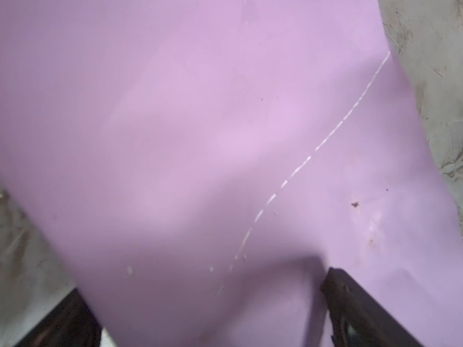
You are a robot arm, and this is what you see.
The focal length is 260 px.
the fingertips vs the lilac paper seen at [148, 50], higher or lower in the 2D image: lower
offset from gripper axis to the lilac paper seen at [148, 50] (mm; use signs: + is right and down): (-18, -75)
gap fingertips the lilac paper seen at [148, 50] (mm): 79
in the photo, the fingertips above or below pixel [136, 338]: above
